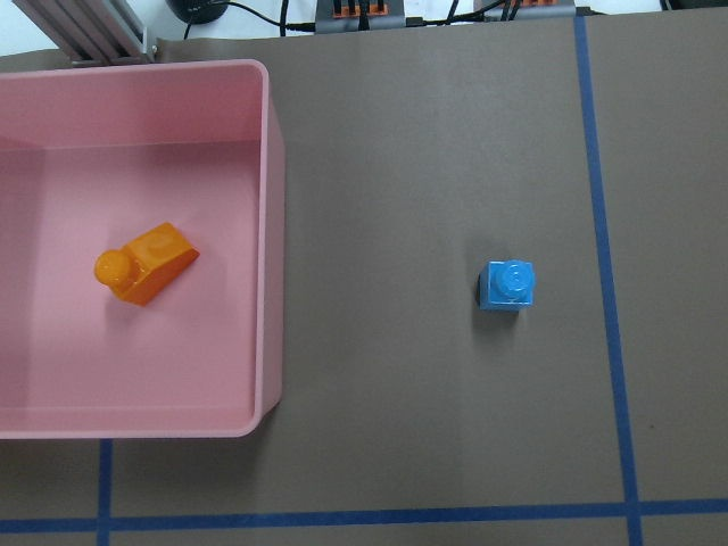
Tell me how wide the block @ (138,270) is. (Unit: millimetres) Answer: approximately 43 millimetres
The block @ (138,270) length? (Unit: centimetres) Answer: approximately 6.7 centimetres
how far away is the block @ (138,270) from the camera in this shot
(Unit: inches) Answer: approximately 15.2 inches
